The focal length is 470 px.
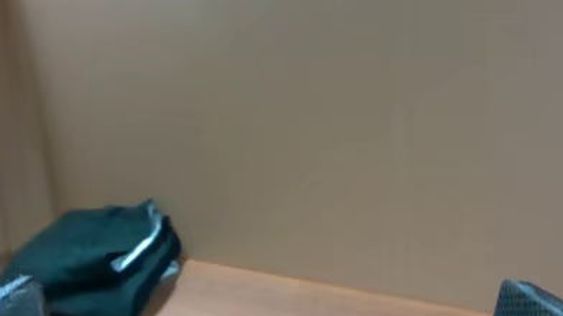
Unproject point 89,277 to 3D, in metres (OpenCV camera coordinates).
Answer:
(-0.282, 0.176, 0.695)

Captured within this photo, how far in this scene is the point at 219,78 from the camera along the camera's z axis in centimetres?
75.6

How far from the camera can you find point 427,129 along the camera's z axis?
61.2 centimetres

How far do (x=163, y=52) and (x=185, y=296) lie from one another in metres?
0.409

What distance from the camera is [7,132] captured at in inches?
38.60

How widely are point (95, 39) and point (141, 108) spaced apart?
0.166 metres

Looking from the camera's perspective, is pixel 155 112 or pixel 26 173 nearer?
pixel 155 112

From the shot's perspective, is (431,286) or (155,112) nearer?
(431,286)

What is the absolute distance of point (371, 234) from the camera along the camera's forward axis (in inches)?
27.20

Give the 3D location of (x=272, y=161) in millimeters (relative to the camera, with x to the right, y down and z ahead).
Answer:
(-15, 5, 747)

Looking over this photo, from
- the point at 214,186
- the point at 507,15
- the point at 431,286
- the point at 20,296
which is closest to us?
the point at 20,296

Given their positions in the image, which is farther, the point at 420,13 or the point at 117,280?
the point at 117,280

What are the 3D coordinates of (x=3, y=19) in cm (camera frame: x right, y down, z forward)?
(-58.2, -29.0, 95.4)

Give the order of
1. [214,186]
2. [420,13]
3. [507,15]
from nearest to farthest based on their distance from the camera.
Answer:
[507,15], [420,13], [214,186]

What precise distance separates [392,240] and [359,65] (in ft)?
0.834

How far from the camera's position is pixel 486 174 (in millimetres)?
589

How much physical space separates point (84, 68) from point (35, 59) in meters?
0.158

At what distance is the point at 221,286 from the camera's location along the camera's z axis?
0.773 meters

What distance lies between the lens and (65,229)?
2.868 feet

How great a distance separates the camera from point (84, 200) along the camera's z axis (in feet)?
3.368

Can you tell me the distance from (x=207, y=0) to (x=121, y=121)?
1.027 feet

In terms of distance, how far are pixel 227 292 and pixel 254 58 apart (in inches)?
14.66

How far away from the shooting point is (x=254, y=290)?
75.2 cm
